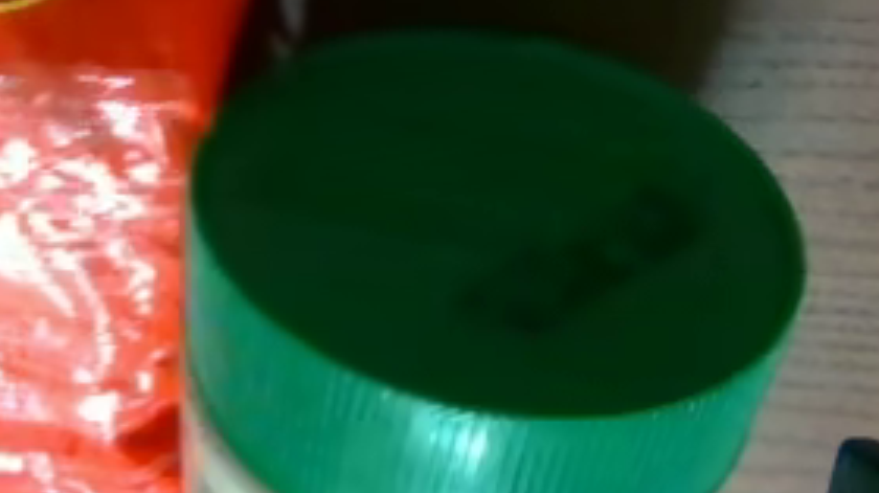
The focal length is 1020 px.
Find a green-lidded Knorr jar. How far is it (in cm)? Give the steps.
Location: (500, 243)
Opposite edges: (193, 390), (764, 390)
Apparent span = 764 - 193 = 571 px
Physical span: about 5.6 cm
Depth = focal length * physical span / apparent span = 1020 * 5.6 / 571 = 10.0 cm
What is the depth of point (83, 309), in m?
0.134
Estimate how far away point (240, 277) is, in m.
0.096
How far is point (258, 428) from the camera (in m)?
0.099
